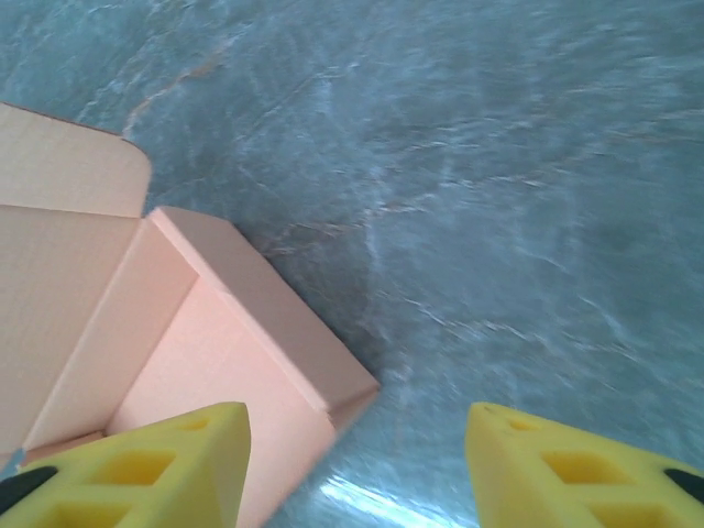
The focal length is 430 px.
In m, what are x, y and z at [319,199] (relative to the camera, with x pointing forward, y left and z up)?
(0.178, 0.015, 0.025)

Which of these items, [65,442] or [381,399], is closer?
[381,399]

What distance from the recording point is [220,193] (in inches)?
7.97

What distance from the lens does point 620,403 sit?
12.8cm

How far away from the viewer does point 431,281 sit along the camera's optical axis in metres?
0.156

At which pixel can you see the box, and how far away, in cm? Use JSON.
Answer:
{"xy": [198, 330], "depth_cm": 20.6}

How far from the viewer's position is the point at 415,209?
0.521ft

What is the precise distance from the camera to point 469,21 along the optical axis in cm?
15.0

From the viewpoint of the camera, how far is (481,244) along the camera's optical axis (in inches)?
5.81

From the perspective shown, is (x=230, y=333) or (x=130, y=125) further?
(x=130, y=125)

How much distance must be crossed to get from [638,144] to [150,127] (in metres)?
0.220

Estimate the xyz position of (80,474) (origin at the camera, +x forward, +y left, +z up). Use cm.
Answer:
(6.3, 4.1, -3.2)

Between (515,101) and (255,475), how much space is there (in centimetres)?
18.3

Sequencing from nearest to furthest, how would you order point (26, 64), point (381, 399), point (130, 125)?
point (381, 399)
point (130, 125)
point (26, 64)

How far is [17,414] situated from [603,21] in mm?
263

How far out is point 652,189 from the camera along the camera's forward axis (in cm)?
12.5

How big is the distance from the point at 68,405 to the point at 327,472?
0.127 metres

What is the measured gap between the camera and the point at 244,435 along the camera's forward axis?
0.091 meters
